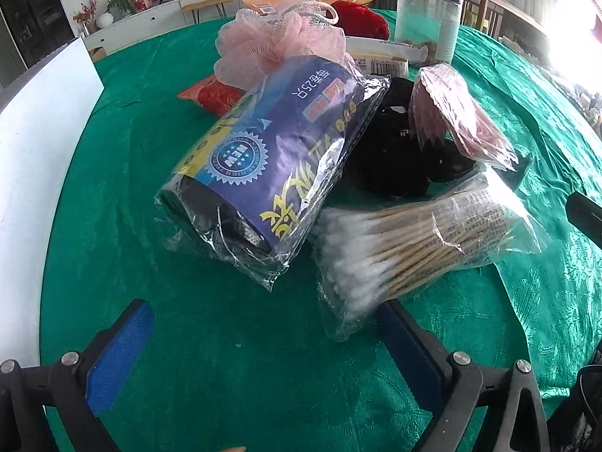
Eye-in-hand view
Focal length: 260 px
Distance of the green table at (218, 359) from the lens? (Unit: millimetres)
Close to 105 millimetres.
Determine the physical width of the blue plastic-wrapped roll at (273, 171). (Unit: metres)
roughly 0.055 metres
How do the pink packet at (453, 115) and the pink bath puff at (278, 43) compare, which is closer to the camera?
The nearer one is the pink packet.
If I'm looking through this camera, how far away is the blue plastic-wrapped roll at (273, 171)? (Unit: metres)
Maybe 0.091 metres.
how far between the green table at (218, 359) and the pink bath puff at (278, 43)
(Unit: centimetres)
About 17.2 centimetres, straight-line.
